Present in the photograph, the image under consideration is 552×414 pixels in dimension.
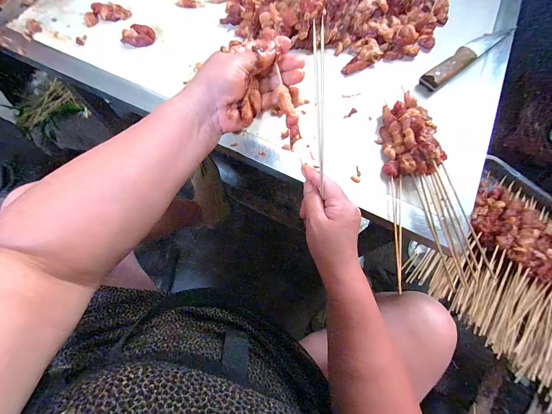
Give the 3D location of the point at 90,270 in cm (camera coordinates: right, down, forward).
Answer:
(-16.4, 5.6, 22.0)

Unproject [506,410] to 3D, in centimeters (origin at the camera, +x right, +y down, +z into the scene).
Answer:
(45.8, 40.3, 48.2)

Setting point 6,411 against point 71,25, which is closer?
point 6,411

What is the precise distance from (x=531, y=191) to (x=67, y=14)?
0.960 metres

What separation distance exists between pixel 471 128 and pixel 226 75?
0.403 meters

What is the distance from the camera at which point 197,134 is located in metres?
0.257

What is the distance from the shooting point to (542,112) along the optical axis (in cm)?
66.8

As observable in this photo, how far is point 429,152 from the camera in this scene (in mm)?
327

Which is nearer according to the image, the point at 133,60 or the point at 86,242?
the point at 86,242

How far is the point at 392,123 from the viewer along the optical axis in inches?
14.32

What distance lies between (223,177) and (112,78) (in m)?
0.331

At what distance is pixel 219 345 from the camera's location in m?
0.334

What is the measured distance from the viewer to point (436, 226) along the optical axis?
0.331 meters

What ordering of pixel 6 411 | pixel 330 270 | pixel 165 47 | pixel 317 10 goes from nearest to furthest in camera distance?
pixel 6 411, pixel 330 270, pixel 317 10, pixel 165 47

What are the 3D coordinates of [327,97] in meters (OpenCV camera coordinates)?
(0.084, -0.177, 0.399)

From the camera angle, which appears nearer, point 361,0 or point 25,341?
point 25,341

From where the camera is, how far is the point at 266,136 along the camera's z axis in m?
0.379

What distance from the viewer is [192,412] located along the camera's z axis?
0.194 m

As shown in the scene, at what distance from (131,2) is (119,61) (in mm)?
145

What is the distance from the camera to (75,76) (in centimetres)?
40.9

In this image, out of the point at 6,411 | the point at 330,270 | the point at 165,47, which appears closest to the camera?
the point at 6,411

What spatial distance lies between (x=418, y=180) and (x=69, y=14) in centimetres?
67.0

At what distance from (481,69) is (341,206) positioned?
408mm
